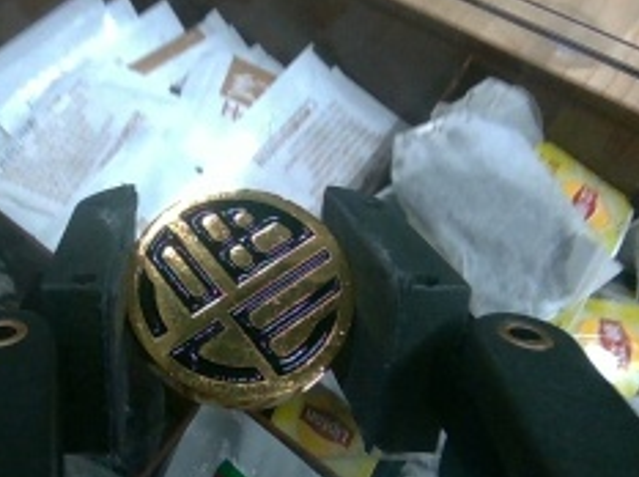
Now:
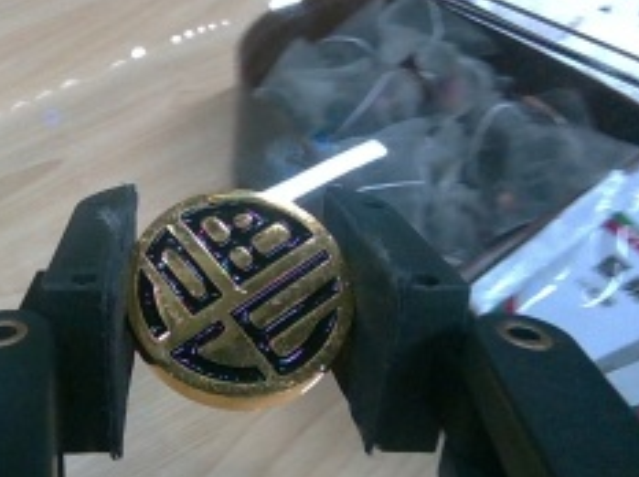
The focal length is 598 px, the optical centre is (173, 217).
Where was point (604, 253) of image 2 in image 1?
out of view
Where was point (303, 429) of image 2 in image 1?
out of view
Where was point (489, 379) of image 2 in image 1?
on the gripper
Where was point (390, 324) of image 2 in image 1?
on the gripper
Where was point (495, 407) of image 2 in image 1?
on the gripper
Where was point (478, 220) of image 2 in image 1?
out of view
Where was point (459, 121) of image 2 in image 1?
out of view
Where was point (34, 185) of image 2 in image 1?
out of view
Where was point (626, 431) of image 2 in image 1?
on the gripper
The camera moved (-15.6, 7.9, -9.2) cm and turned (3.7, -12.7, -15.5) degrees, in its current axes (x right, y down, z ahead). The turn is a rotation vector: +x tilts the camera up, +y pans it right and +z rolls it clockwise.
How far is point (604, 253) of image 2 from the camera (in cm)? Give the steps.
Same point in image 1: out of view, so can't triangulate
Depth by eye ≈ 18.3 cm
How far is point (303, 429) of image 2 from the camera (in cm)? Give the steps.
Same point in image 1: out of view, so can't triangulate
Depth by eye ≈ 20.5 cm
